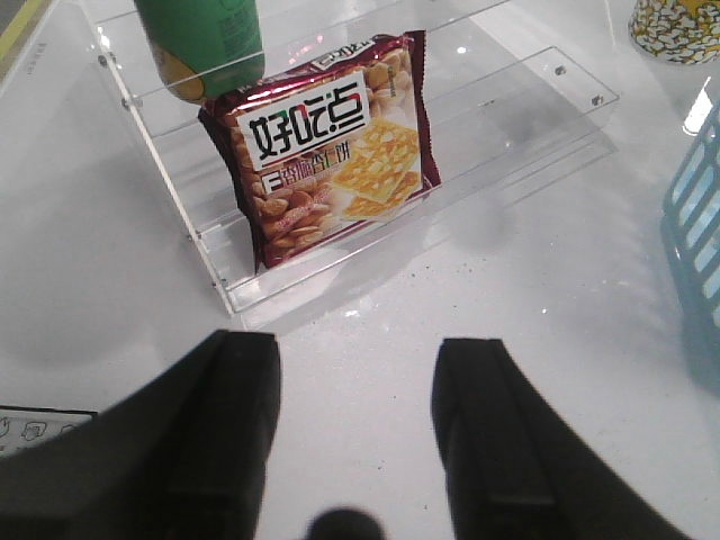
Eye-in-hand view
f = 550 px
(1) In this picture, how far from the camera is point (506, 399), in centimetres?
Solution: Somewhere near 9.2cm.
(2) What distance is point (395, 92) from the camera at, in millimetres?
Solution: 341mm, roughly.
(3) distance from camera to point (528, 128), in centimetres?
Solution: It's 46.9cm away.
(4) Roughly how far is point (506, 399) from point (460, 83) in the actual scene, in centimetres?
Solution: roughly 44.7cm
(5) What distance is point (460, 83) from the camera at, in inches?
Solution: Maybe 19.7in.
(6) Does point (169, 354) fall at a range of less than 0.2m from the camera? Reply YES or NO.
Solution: NO
